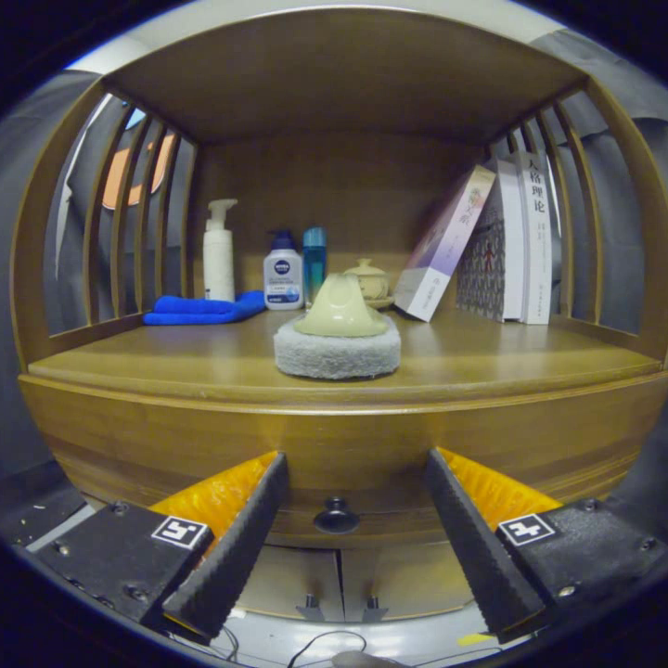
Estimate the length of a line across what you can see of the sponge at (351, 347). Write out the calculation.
Real size: about 6.9 cm
Edge pixels: (275, 350), (400, 346)
Size in pixels = sqrt((400 - 275)^2 + (350 - 346)^2) = 125 px
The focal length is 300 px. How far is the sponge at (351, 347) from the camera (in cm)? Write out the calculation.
Depth = focal length * real size / size in pixels = 300 * 6.9 / 125 = 16.6 cm
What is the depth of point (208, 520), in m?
0.073
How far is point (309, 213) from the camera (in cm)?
44.5
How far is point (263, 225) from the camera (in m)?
0.446
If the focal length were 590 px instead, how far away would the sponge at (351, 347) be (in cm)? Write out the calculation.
Depth = focal length * real size / size in pixels = 590 * 6.9 / 125 = 32.6 cm
